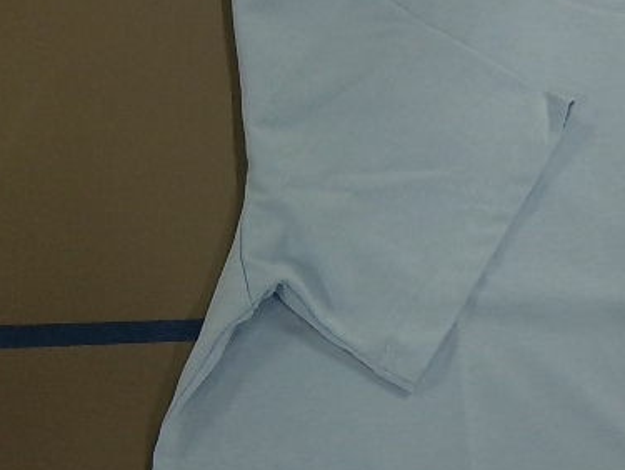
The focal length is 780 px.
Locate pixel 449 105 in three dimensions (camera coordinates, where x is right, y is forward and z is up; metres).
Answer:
(0.074, 0.413, 0.070)

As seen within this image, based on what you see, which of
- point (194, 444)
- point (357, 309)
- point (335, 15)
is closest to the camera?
point (194, 444)

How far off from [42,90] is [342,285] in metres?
0.177

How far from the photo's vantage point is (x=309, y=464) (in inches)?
13.56

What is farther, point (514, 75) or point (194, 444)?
point (514, 75)

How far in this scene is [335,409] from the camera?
0.353m

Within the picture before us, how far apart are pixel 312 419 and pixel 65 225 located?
145 millimetres

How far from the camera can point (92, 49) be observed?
40.6 cm

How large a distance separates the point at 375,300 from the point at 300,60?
0.448ft

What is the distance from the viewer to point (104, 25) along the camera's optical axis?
41.1 cm

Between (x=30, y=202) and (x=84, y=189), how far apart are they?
24 mm

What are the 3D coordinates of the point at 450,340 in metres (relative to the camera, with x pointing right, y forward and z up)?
(0.066, 0.367, -0.050)

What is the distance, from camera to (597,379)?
368 mm

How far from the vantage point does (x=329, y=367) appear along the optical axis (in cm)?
35.9

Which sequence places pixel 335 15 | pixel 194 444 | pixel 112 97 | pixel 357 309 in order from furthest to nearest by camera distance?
pixel 335 15 > pixel 112 97 > pixel 357 309 > pixel 194 444

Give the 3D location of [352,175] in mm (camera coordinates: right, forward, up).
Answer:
(20, 393, 30)

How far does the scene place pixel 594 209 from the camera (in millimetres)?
399

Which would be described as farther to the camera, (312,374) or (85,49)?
(85,49)

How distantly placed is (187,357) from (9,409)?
0.075 meters

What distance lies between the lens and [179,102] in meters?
0.400

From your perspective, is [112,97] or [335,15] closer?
[112,97]

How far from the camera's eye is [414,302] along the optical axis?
37.0 cm

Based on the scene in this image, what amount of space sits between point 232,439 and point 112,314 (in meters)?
0.078
